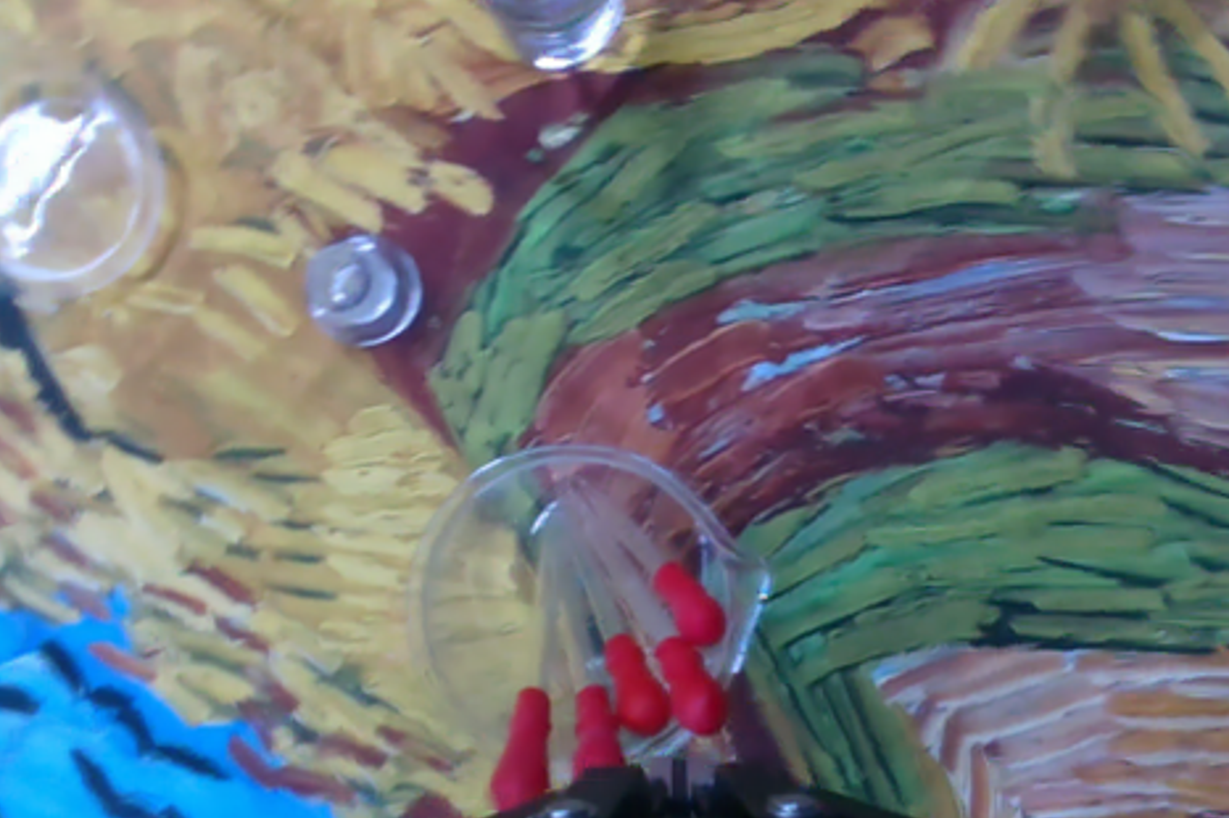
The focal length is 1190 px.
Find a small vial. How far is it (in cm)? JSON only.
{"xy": [365, 291], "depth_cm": 40.6}
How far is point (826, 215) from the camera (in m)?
0.41
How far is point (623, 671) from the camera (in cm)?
31.9
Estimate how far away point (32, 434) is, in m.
0.41
